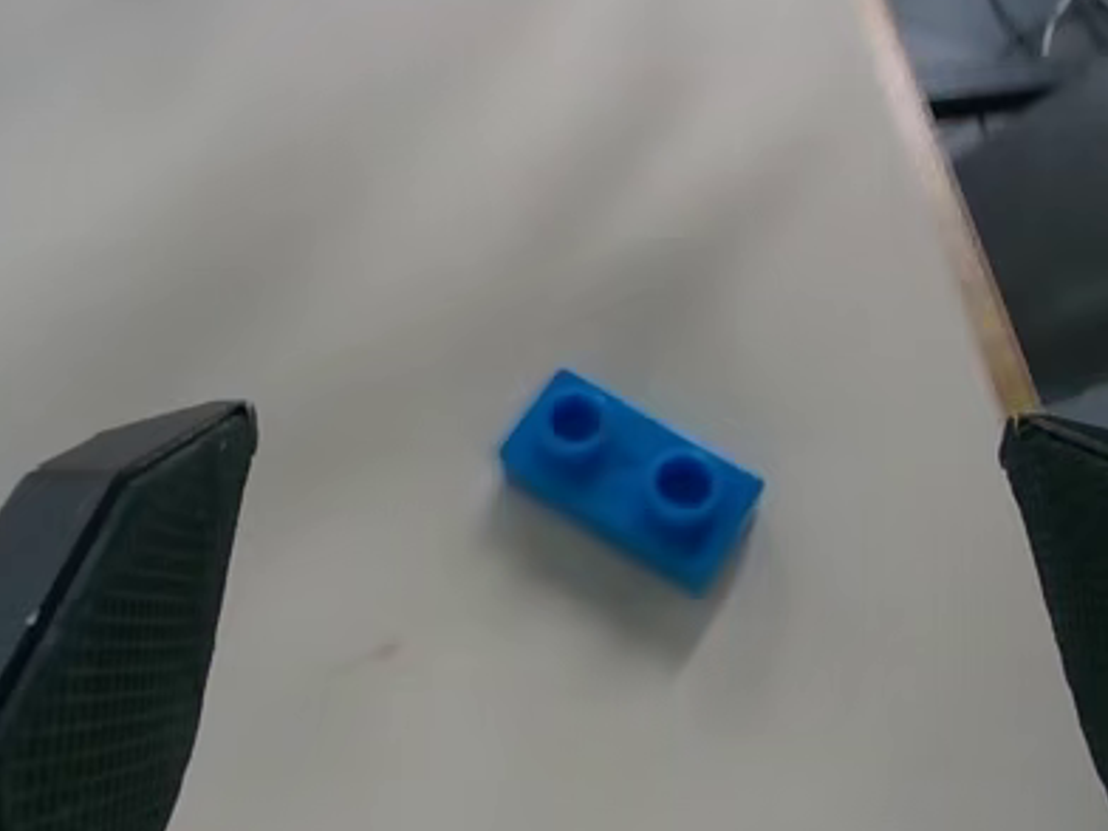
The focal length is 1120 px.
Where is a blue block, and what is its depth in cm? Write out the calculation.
Location: (662, 498)
Edges: (527, 415), (737, 543)
Apparent span = sqrt((737 - 527)^2 + (543 - 415)^2) = 246 px
Real span: about 3.2 cm
Distance from the camera = focal length * real span / apparent span = 1120 * 3.2 / 246 = 14.6 cm
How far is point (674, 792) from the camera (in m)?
0.13
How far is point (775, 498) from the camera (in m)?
0.15
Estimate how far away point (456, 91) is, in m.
0.19
